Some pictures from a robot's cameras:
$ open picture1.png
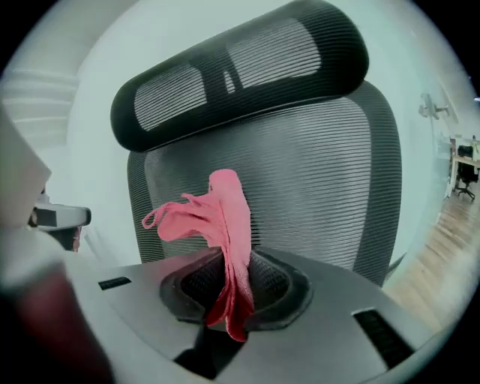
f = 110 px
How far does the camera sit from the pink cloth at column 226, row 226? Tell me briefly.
98 millimeters or so.
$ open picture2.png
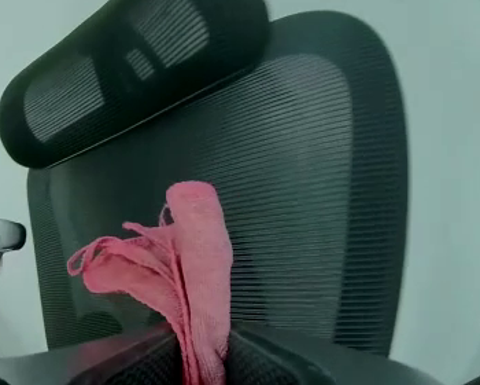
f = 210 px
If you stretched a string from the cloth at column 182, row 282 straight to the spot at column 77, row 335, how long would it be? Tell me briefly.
About 280 millimeters apart.
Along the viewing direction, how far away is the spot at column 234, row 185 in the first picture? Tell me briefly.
106 millimeters or so.
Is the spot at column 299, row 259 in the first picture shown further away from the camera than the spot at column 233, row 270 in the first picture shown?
no
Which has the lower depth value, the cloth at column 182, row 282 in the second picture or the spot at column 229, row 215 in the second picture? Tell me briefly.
That's the cloth at column 182, row 282 in the second picture.
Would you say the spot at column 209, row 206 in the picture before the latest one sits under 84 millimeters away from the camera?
no
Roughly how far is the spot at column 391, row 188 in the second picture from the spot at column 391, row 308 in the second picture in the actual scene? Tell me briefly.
Looks like 83 millimeters.
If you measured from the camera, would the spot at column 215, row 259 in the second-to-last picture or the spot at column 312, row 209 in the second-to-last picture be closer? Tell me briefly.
The spot at column 215, row 259 in the second-to-last picture sits closer.
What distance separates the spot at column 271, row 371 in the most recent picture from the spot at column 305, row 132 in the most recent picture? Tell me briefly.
Estimated: 155 millimeters.
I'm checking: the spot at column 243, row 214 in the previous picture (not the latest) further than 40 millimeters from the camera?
yes
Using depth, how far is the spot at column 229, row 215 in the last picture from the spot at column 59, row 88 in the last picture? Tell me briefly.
~253 millimeters
